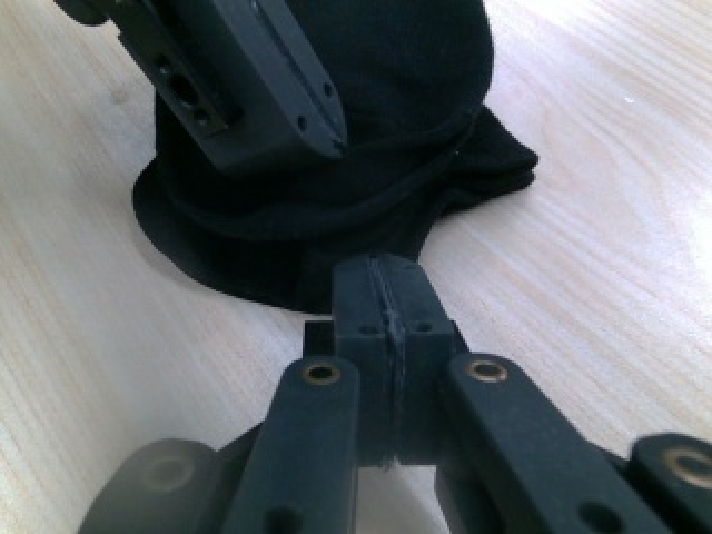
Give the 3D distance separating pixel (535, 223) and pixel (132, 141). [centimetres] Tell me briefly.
The distance from pixel (535, 223) to pixel (132, 141) is 11.7 cm.
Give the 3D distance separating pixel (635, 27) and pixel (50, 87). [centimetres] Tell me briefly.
The distance from pixel (635, 27) to pixel (50, 87) is 20.2 cm.
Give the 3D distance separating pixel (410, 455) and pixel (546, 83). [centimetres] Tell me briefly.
The distance from pixel (410, 455) to pixel (546, 83) is 13.8 cm.
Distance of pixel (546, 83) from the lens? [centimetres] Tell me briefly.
Relative to the camera, pixel (546, 83) sits at a depth of 16.1 cm.
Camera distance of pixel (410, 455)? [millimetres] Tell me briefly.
From the viewpoint of this photo, pixel (410, 455) is 68 mm away.
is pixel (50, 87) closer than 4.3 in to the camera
no
